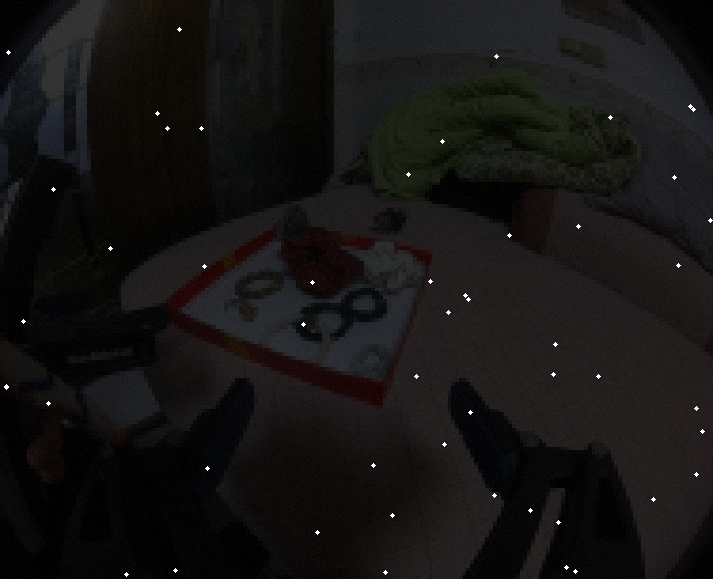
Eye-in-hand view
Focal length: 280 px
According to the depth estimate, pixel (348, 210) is 64.4 centimetres from the camera.
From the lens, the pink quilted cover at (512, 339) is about 29.0 centimetres away.
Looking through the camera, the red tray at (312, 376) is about 21.9 centimetres away.
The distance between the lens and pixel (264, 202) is 102.7 centimetres.
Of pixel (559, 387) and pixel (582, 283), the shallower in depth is pixel (559, 387).
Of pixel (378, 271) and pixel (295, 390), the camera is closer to pixel (295, 390).
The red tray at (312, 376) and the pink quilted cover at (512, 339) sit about 23.8 centimetres from each other.
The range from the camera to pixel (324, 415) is 20.5 centimetres.
